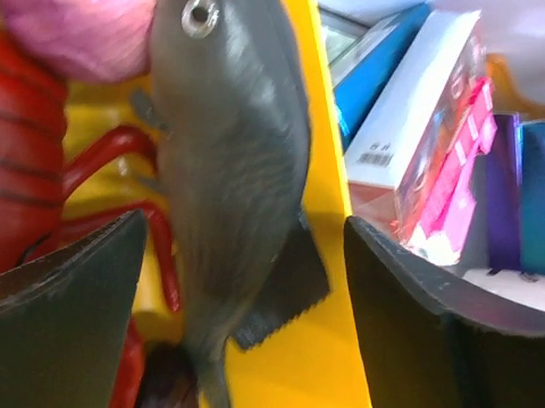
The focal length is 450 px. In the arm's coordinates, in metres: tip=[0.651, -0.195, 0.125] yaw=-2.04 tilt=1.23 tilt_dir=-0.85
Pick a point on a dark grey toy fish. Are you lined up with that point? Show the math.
Dark grey toy fish: at (228, 91)
Spot straight below the gripper: (243, 223)
Error right in the picture ~ -0.026 m
Error up in the picture ~ 0.034 m
Picture right, in the arm's axes = (cos(yaw), sin(yaw)) = (cos(-2.04), sin(-2.04)) = (-0.452, -0.892)
Picture up, in the arm's axes = (-sin(yaw), cos(yaw)) = (0.892, -0.452)
Move = error right * picture right + error up * picture up = -0.026 * (-0.452, -0.892) + 0.034 * (0.892, -0.452) = (0.042, 0.008) m
Target = tip + move = (0.651, -0.195) + (0.042, 0.008) = (0.693, -0.187) m
Length of the move = sqrt(0.042**2 + 0.008**2) = 0.043 m
Lined up (within 0.02 m)? 0.043 >= 0.02, so no
